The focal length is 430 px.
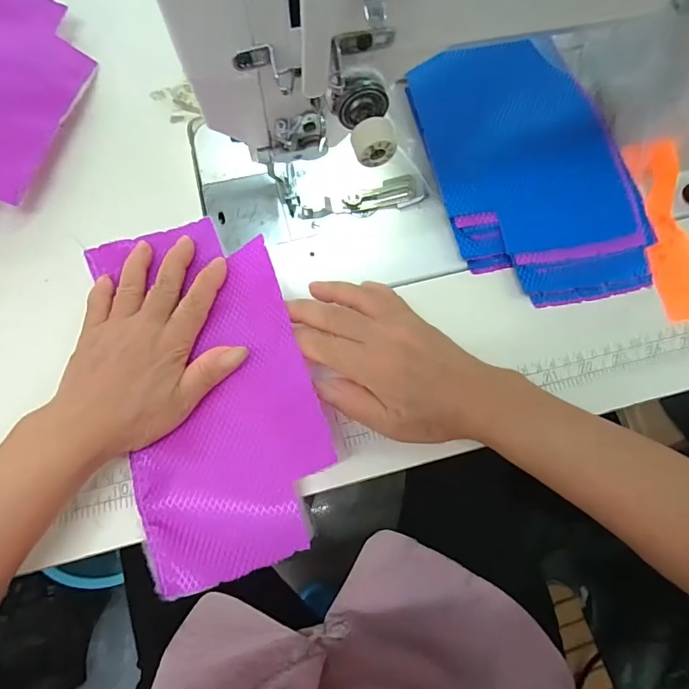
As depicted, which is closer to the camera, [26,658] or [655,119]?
[655,119]

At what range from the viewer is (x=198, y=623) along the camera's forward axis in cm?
40.0

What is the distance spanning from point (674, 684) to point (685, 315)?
1.945 feet

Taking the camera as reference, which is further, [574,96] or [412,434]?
[574,96]

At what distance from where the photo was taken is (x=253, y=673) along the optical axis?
37.8 centimetres

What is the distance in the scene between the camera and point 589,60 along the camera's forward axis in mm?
349

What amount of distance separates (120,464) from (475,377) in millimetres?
223

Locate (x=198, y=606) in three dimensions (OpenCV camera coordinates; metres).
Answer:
(-0.139, 0.248, 0.407)

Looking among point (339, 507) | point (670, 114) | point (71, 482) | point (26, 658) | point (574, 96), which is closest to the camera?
point (71, 482)

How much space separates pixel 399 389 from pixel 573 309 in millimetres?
156

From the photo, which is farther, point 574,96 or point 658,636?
point 658,636

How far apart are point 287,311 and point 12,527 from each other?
176 millimetres

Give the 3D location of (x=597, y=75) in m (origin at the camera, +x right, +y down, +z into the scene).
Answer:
(0.199, -0.211, 0.337)

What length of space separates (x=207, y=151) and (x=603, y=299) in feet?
1.050

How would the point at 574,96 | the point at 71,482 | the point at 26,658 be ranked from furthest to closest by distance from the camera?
the point at 26,658, the point at 574,96, the point at 71,482

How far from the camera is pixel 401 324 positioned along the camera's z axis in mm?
257

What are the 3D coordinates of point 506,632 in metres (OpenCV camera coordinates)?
(0.143, 0.254, 0.379)

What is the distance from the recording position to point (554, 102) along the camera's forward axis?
32.8 cm

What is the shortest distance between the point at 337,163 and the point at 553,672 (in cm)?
46.1

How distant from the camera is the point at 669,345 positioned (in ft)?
0.972

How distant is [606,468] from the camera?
224 millimetres

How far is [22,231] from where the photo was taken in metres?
0.312

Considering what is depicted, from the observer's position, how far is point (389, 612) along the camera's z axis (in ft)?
1.291
